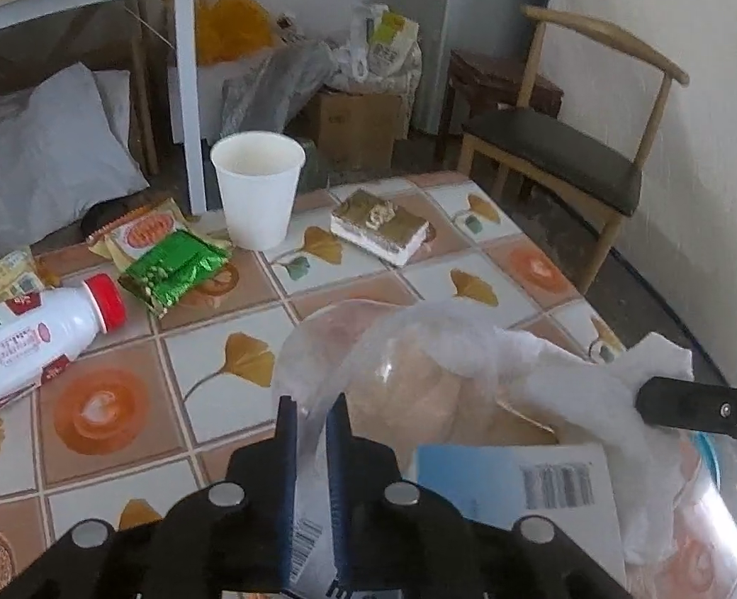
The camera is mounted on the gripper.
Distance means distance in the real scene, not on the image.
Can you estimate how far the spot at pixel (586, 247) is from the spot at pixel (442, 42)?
around 34.9 inches
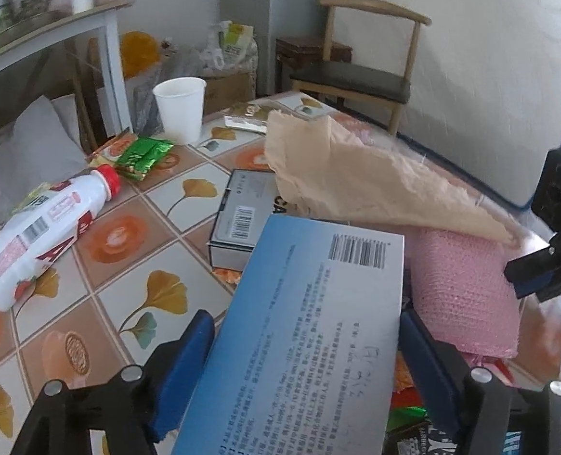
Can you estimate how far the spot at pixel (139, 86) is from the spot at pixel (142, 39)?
around 14.6 inches
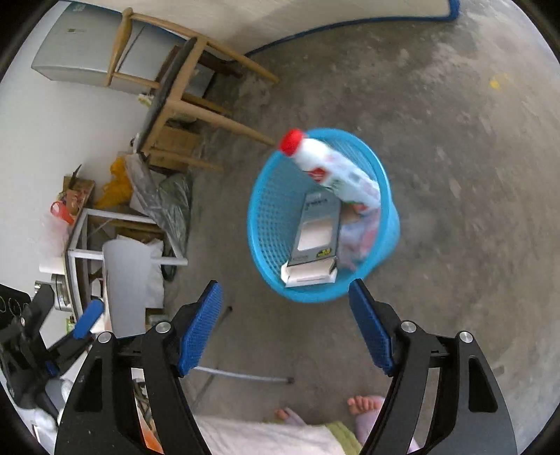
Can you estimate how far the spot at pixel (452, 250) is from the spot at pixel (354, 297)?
around 13.7 inches
